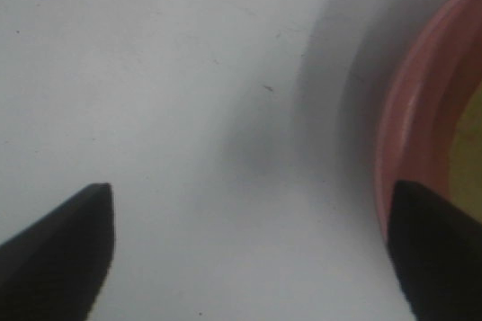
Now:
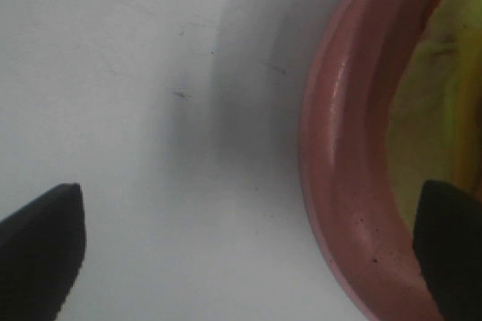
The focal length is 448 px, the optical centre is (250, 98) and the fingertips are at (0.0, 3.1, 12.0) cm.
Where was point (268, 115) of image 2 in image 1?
[343, 117]
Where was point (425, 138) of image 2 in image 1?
out of view
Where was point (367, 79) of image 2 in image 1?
[438, 96]
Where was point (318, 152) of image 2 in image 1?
[389, 155]
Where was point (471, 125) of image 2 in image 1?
out of view
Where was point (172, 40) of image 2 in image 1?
[268, 41]
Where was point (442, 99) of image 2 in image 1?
out of view
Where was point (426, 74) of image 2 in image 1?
out of view
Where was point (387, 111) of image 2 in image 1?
[454, 125]
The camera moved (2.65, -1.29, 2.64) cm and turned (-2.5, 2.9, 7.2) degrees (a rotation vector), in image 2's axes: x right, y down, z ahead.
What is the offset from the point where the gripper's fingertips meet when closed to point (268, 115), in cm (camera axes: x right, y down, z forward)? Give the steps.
In image 1: (343, 117)
Lens distortion: small
Without the rotation = (343, 117) rotated by (2.5, -2.9, -7.2) degrees = (320, 87)
Parallax in x = 320 - 268 = 52 px
Pixels from centre = 320 - 250 = 70 px
Depth = (focal length * move right - pixels from centre * move ahead) / parallax = (448 * 2.65 - 70 * 2.64) / 52 = (1187.2 - 184.8) / 52 = 1002.4 / 52 = 19.3 cm
Right of the camera = (x - centre x) * depth / focal length = (268 - 250) * 19.3 / 448 = 0.8 cm
Down from the camera = (y - centre y) * depth / focal length = (115 - 98) * 19.3 / 448 = 0.7 cm
From the fingertips = (right, down, depth) - fingertips = (0.8, 0.7, 19.3) - (0.0, 3.1, 12.0) = (0.8, -2.4, 7.3) cm
Between the fingers? no
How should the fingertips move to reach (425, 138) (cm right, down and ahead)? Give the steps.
In image 1: out of view, so can't triangulate
Depth ~ 17.3 cm
Right of the camera = (x - centre x) * depth / focal length = (425 - 250) * 17.3 / 448 = 6.8 cm
Down from the camera = (y - centre y) * depth / focal length = (138 - 98) * 17.3 / 448 = 1.5 cm
From the fingertips = (right, down, depth) - fingertips = (6.8, 1.5, 17.3) - (0.0, 3.1, 12.0) = (6.8, -1.6, 5.3) cm
Between the fingers? no
